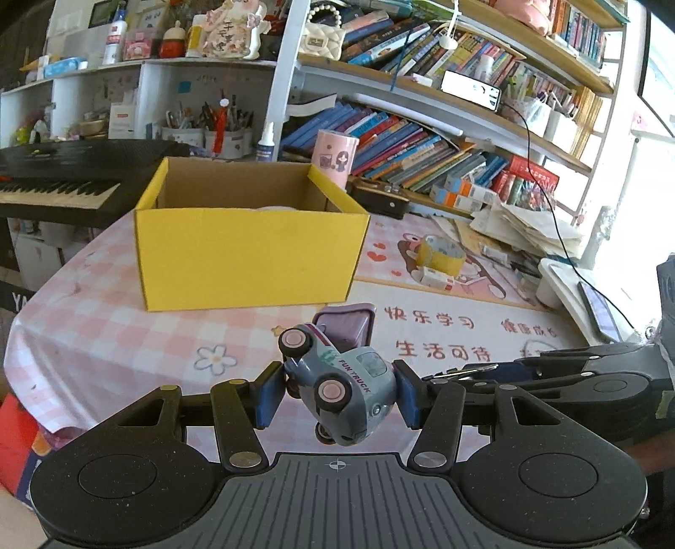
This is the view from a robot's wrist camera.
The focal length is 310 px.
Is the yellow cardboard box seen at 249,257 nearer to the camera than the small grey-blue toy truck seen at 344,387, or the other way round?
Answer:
Looks like the small grey-blue toy truck.
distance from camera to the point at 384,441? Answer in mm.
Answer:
278 mm, roughly.
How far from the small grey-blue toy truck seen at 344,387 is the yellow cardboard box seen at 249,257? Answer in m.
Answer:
Around 0.224 m, point to point.
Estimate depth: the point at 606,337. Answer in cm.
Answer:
The camera is 37.9 cm from the point at 606,337.
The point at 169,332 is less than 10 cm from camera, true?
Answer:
No
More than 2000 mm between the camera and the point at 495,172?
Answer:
No
